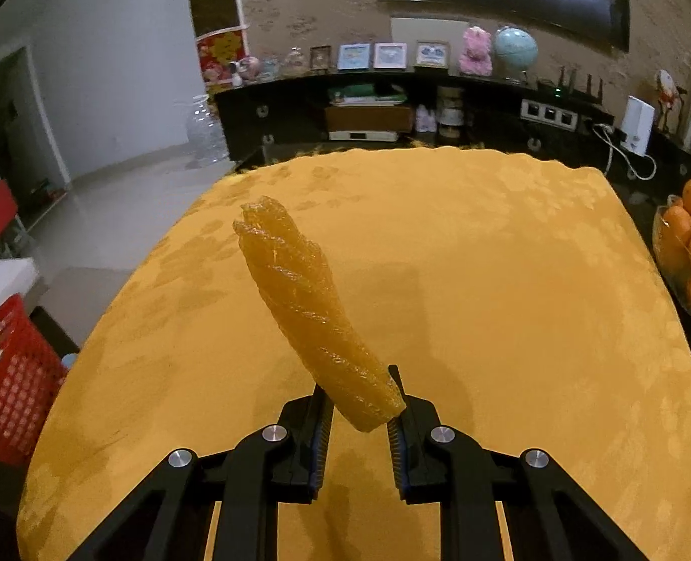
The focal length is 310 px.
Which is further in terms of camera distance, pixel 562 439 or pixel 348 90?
pixel 348 90

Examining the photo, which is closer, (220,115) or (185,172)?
(220,115)

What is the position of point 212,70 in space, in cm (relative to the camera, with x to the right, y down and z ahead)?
(-80.3, -127.0, 141.8)

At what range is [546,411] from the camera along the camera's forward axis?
0.500 ft

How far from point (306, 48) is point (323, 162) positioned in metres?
1.03

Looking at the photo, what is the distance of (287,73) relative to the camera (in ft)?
3.66

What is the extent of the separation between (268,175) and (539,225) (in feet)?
1.17

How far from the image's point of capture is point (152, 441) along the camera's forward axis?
6.31 inches

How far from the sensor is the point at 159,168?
1818mm

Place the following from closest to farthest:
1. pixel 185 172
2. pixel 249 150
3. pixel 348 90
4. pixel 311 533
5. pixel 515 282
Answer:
pixel 311 533, pixel 515 282, pixel 348 90, pixel 249 150, pixel 185 172

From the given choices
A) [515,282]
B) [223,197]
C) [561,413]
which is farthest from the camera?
[223,197]

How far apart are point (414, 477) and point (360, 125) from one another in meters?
1.33

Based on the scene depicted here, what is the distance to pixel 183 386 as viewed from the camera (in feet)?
0.63

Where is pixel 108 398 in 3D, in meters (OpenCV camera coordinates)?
(-0.196, 0.091, 0.184)

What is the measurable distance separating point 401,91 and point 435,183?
1.01 metres

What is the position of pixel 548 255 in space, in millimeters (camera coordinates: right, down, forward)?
(197, -28, 255)

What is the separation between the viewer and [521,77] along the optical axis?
3.038 feet

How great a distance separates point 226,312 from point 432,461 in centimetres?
21.1

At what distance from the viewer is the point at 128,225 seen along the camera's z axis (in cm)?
129.2

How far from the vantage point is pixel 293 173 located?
41.0cm

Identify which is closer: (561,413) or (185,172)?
(561,413)

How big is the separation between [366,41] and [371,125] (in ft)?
1.81

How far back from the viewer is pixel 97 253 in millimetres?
1164
